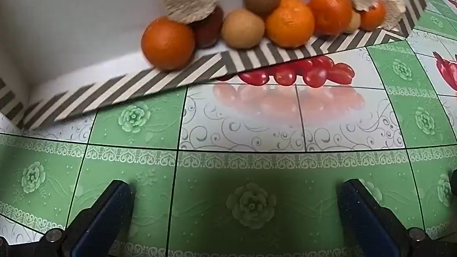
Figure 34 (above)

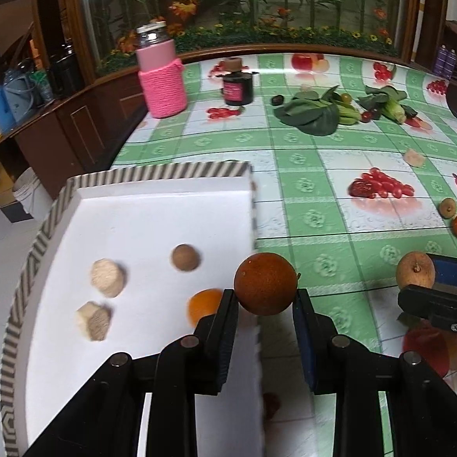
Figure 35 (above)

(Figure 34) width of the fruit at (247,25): 2.6 centimetres
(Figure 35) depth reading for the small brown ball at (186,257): 18.1 centimetres
